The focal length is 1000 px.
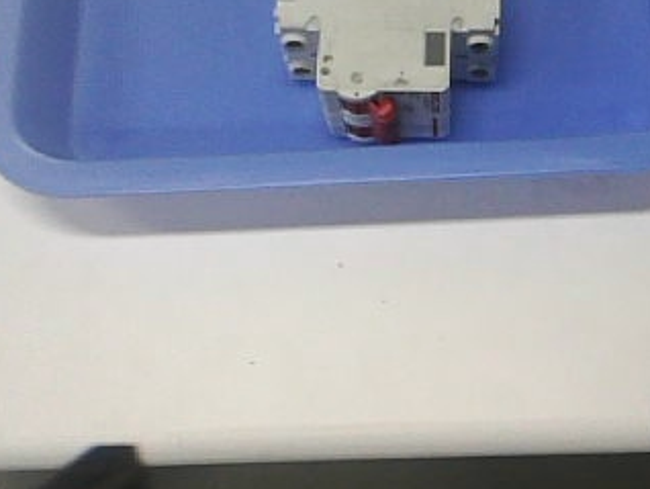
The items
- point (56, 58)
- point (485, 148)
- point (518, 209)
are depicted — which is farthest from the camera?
point (56, 58)

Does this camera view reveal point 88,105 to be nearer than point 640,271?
No

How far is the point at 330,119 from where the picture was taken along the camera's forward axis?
357mm

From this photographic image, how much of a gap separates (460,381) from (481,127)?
0.09 m

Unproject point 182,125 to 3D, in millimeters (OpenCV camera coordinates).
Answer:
(-52, -44, 377)

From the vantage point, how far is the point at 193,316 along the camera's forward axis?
0.35 metres

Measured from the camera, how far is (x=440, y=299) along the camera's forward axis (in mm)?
345

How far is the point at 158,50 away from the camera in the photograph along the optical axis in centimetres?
38.9

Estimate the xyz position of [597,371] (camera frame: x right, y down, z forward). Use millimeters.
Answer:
(91, 42, 329)

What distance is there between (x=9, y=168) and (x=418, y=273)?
0.467ft

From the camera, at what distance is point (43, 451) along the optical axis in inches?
13.55

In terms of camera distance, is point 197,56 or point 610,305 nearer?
point 610,305

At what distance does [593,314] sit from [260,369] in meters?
0.12

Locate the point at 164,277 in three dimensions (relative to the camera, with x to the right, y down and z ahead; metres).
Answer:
(-0.056, 0.012, 0.360)

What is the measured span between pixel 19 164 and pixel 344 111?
110 mm

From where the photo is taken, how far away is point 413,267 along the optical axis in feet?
1.15

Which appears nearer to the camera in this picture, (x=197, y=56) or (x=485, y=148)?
(x=485, y=148)

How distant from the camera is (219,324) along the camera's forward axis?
35.2 cm

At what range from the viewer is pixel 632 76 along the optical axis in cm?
36.2

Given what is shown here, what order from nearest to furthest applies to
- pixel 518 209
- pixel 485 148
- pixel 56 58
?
1. pixel 485 148
2. pixel 518 209
3. pixel 56 58

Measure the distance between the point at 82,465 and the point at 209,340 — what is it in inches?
9.74

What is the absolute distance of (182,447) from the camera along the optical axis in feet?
1.11
